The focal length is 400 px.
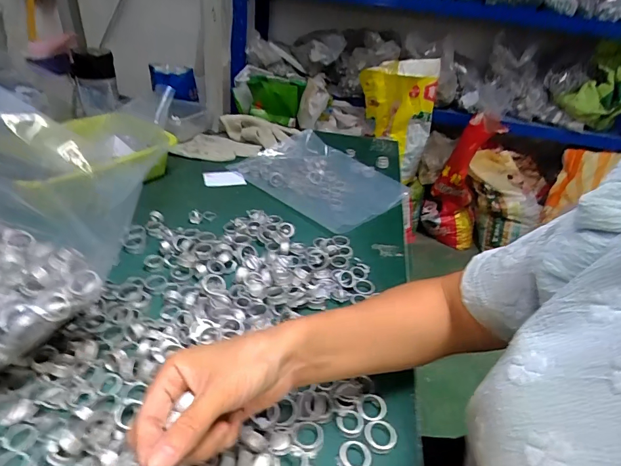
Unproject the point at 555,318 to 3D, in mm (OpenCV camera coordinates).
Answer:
(152, 53, 244)

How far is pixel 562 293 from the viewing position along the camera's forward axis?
243mm

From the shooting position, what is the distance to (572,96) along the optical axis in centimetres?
184.9

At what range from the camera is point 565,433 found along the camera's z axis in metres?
0.20

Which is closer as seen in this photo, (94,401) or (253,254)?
(94,401)

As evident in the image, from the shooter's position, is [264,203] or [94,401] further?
[264,203]

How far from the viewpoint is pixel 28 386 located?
370mm

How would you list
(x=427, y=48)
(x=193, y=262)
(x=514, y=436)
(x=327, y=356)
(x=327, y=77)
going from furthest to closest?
1. (x=327, y=77)
2. (x=427, y=48)
3. (x=193, y=262)
4. (x=327, y=356)
5. (x=514, y=436)

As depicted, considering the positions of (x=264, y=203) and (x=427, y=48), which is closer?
(x=264, y=203)

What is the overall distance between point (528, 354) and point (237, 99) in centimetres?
203.7

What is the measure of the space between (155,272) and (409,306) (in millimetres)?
335

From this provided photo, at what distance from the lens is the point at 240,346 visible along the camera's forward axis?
0.880 ft

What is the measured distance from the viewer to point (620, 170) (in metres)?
0.25

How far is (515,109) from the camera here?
6.053 ft

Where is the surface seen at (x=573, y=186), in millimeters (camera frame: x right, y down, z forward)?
(1135, -203, 1707)

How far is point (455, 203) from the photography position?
5.870ft

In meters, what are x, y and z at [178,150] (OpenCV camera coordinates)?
(-0.277, -0.174, 0.833)

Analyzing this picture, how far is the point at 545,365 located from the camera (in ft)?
0.76

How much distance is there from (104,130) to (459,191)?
4.789ft

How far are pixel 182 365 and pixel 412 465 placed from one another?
0.23 m

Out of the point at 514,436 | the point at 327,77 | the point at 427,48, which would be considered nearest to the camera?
the point at 514,436

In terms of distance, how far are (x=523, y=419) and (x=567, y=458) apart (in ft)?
0.09

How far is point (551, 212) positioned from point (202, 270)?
1.79 metres
